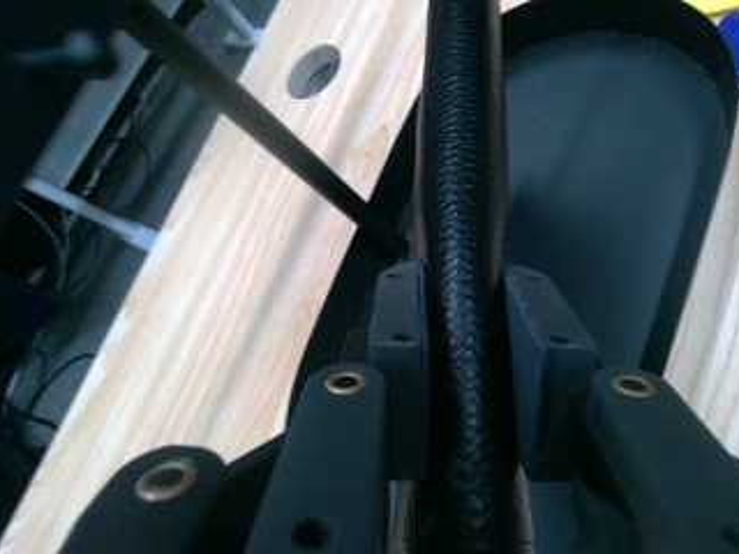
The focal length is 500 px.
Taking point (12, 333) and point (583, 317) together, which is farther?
point (12, 333)

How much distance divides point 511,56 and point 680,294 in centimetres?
16.9

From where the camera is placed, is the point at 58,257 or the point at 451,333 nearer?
the point at 451,333

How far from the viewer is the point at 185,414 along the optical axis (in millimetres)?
322

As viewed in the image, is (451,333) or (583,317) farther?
(583,317)

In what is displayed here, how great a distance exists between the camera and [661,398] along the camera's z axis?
6.5cm

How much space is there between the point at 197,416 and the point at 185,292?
92mm

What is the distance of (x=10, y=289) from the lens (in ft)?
4.16

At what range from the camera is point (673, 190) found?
0.21 m

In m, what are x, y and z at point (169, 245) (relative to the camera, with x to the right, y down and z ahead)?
(-0.151, -0.024, 0.395)

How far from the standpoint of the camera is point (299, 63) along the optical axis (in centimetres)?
40.0

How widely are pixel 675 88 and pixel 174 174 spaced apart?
1741mm

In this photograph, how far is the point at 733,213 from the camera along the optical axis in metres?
0.20

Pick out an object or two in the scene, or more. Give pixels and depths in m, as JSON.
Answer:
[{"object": "black rod", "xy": [465, 208], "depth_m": 0.108}]

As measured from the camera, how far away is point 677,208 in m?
0.21

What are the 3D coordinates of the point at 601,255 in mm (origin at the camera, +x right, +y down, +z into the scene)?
(106, -10, 221)

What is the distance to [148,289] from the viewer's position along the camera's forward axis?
0.39 metres

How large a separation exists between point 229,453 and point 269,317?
3.20 inches
